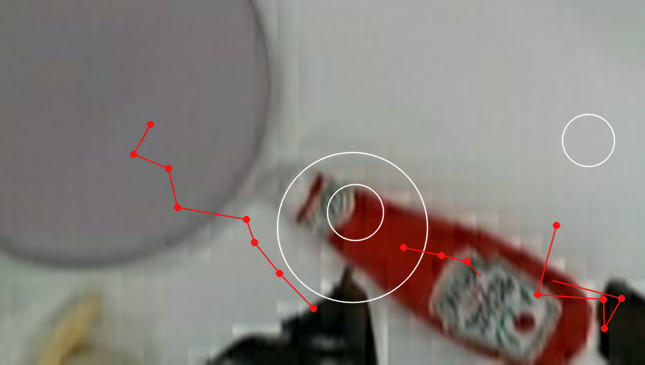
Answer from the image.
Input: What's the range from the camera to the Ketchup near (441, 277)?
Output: The camera is 525 mm from the Ketchup near (441, 277).
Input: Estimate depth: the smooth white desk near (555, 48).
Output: Roughly 557 mm.
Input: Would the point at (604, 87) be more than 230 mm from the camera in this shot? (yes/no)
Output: Yes
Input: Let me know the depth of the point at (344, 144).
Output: It's roughly 558 mm from the lens.
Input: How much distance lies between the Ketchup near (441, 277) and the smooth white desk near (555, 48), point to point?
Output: It's about 170 mm.
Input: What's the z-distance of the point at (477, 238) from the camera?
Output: About 529 mm from the camera.
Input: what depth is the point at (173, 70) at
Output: About 543 mm from the camera.
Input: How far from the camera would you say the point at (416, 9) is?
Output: It's roughly 557 mm from the lens.
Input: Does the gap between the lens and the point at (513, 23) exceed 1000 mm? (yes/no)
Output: No
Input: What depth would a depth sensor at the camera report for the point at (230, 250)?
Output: Estimated at 560 mm.
